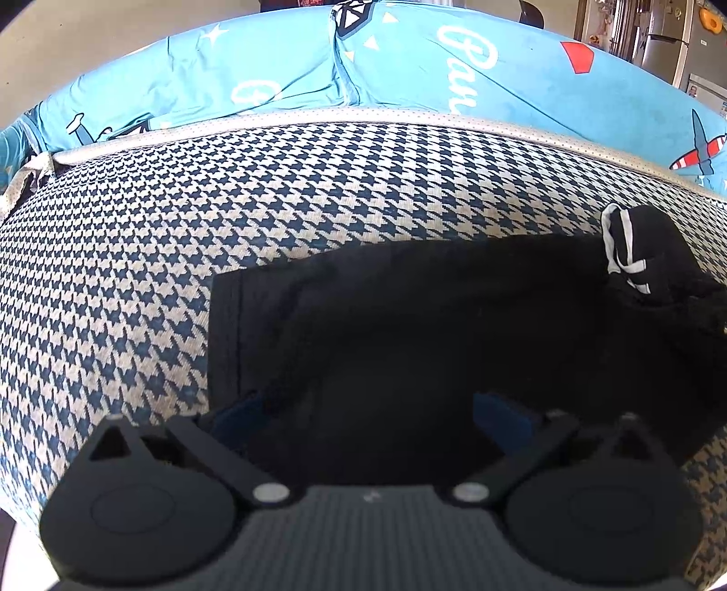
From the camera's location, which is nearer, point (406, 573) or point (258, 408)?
point (406, 573)

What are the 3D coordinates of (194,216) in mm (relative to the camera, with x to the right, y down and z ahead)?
(-164, -91, 275)

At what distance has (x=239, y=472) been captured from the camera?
0.218 ft

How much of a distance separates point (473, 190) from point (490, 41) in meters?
0.26

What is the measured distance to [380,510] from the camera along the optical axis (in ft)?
0.19

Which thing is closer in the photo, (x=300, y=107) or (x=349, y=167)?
(x=349, y=167)

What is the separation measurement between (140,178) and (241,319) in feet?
1.04

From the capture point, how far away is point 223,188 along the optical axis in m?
0.30

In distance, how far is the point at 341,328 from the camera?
18.5 cm

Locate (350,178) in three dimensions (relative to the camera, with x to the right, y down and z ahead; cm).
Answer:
(-1.9, -12.5, 29.6)

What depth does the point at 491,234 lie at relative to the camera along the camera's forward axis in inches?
10.09

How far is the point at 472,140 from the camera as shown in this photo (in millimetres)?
352

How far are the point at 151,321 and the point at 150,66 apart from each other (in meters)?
0.47

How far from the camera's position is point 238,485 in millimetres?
62

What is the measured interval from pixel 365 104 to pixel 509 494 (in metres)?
0.46

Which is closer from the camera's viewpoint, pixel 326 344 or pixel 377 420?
pixel 377 420

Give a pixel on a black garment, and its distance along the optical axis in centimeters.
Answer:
(409, 328), 18.6 centimeters

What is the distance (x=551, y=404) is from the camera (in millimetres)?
157
